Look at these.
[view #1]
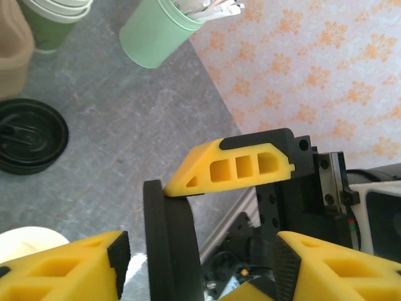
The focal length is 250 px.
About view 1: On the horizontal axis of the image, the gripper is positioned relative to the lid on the right.
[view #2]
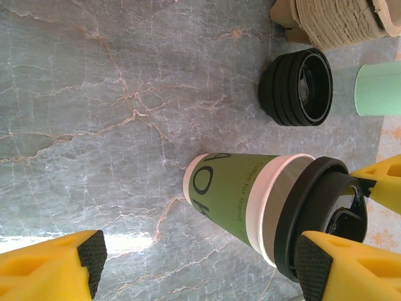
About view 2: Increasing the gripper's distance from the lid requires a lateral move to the left.
